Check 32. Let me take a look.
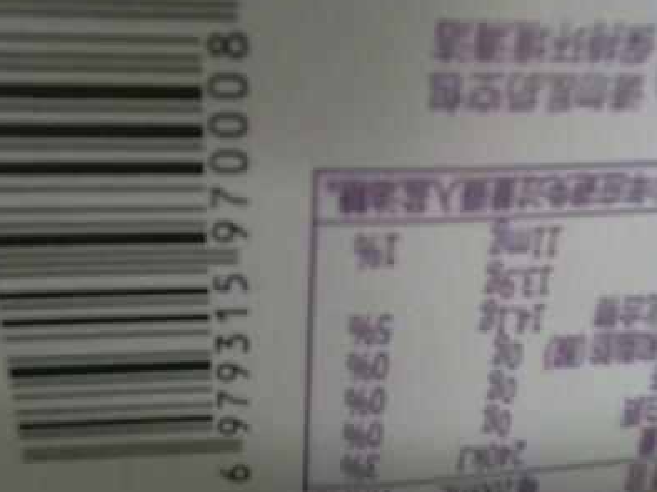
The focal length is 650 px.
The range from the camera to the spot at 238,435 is 1.9 inches.
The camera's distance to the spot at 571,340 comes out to 1.9 inches.
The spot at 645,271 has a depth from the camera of 1.8 inches.
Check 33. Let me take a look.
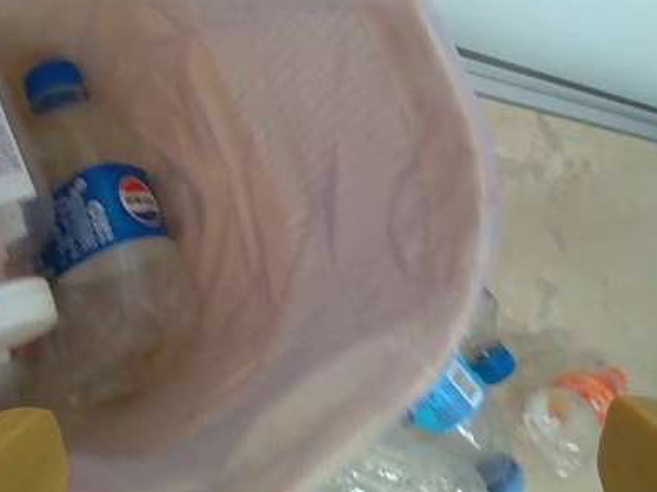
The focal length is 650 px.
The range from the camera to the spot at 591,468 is 22.5 inches.
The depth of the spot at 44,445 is 3.6 inches.
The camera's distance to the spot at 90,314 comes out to 12.5 inches.
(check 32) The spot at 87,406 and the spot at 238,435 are 0.4 inches apart.
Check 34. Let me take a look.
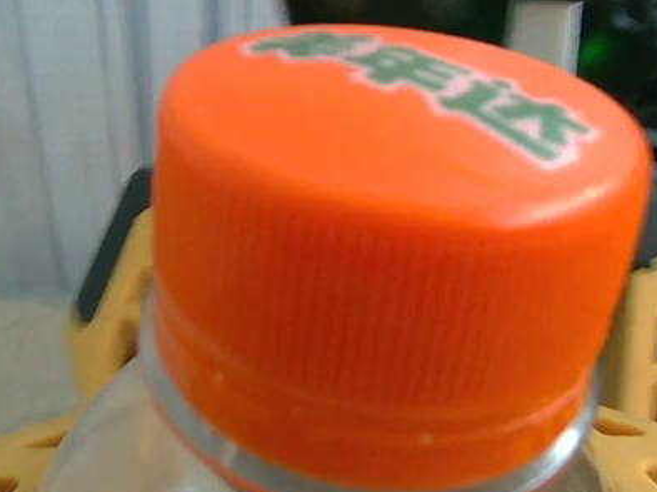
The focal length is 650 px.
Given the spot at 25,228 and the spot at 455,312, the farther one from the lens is the spot at 25,228.
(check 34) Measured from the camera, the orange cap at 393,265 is 1.8 inches away.
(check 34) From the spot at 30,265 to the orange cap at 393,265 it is 30.8 inches.
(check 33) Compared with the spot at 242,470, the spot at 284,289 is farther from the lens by 4.8 inches.
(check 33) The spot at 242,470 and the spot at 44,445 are 2.2 inches apart.
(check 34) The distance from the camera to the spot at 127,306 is 4.9 inches.
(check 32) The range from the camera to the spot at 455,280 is 1.8 inches.
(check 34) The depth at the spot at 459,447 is 2.0 inches.
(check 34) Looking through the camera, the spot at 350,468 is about 2.1 inches away.
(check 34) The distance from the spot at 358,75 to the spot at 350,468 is 1.3 inches.
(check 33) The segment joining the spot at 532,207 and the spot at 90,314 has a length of 17.8 inches.
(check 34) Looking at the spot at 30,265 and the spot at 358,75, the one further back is the spot at 30,265.
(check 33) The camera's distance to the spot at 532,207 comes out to 25.0 inches.
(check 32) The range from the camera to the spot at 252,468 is 1.9 inches.
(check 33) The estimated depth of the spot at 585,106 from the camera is 29.3 inches.
